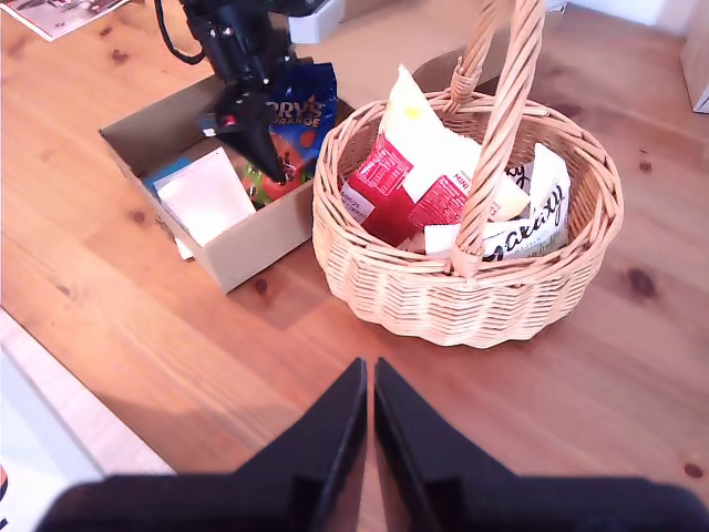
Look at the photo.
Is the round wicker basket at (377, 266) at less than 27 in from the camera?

yes

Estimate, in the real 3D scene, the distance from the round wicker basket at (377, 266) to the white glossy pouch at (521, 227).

Best guess: 3.7 in.

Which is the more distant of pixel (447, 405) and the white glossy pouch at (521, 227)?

It's pixel (447, 405).

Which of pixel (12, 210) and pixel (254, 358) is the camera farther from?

Looks like pixel (12, 210).

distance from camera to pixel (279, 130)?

Somewhere near 17.7 in.

